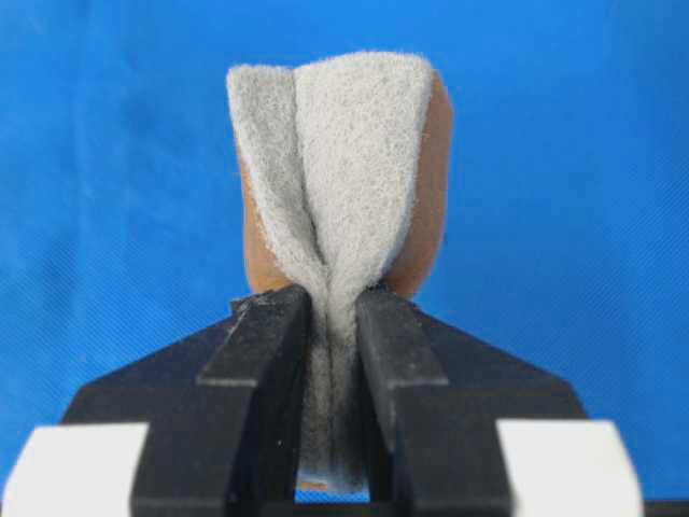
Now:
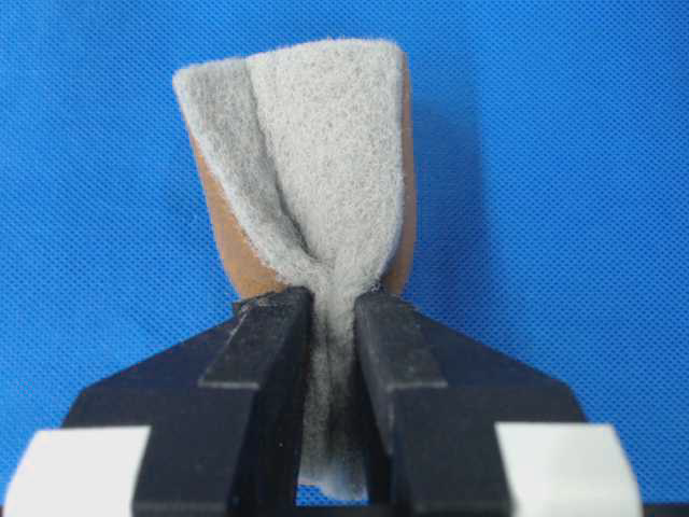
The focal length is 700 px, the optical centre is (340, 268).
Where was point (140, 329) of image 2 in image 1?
hidden
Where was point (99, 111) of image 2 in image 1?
hidden
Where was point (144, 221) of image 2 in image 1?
hidden
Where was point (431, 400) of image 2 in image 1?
on the gripper
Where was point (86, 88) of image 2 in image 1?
hidden
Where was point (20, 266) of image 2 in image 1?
hidden
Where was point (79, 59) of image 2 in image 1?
hidden
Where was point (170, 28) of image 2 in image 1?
hidden
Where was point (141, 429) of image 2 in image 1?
on the gripper
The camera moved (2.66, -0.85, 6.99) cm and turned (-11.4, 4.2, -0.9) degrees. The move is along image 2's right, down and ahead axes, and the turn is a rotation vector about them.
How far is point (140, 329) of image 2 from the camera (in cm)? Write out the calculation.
Same point in image 1: hidden, so can't triangulate
Depth by eye ≈ 17.7 cm
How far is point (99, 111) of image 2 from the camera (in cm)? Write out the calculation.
Same point in image 1: hidden, so can't triangulate
Depth by eye ≈ 18.5 cm
